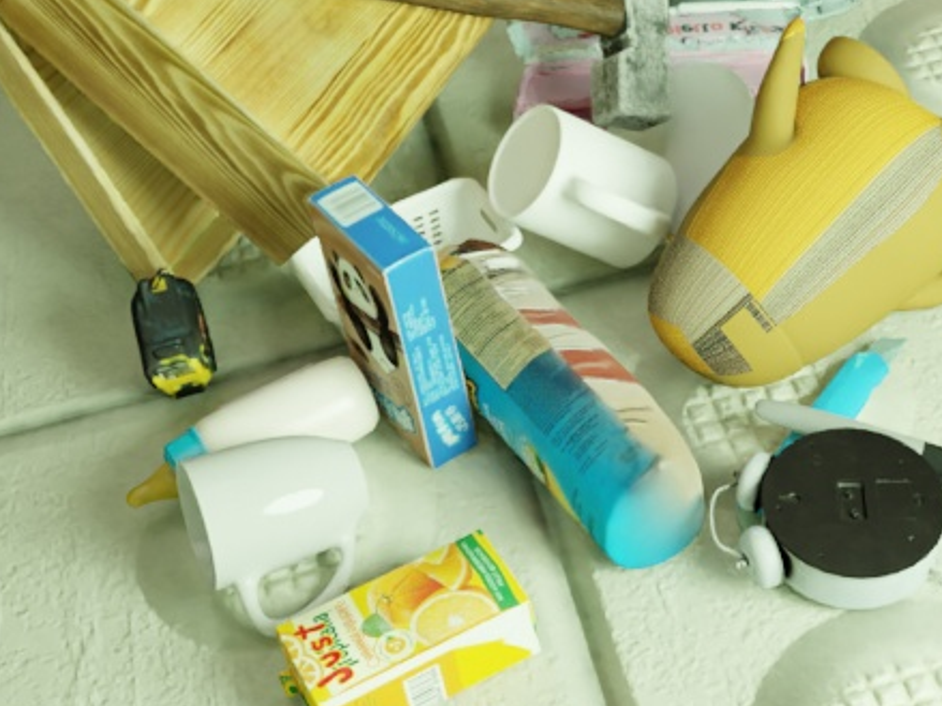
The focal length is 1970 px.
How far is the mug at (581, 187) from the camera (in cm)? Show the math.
Edge pixels: (496, 149), (672, 228)
Actual size ≈ 11.6 cm
Size in pixels = √((672 − 496)² + (228 − 149)²) = 193 px
Distance from the camera = focal length × actual size ÷ size in pixels = 1970 × 11.6 ÷ 193 = 118.4 cm
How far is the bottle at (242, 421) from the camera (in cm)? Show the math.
Edge pixels: (127, 493), (378, 409)
Actual size ≈ 14.9 cm
Size in pixels = √((378 − 127)² + (493 − 409)²) = 265 px
Distance from the camera = focal length × actual size ÷ size in pixels = 1970 × 14.9 ÷ 265 = 110.8 cm
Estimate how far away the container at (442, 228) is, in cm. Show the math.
Edge pixels: (304, 290), (494, 211)
Actual size ≈ 12.7 cm
Size in pixels = √((494 − 304)² + (290 − 211)²) = 206 px
Distance from the camera = focal length × actual size ÷ size in pixels = 1970 × 12.7 ÷ 206 = 121.5 cm
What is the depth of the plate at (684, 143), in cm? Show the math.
Edge pixels: (676, 60), (676, 227)
Actual size ≈ 10.6 cm
Size in pixels = 227 − 60 = 167 px
Distance from the camera = focal length × actual size ÷ size in pixels = 1970 × 10.6 ÷ 167 = 125.0 cm
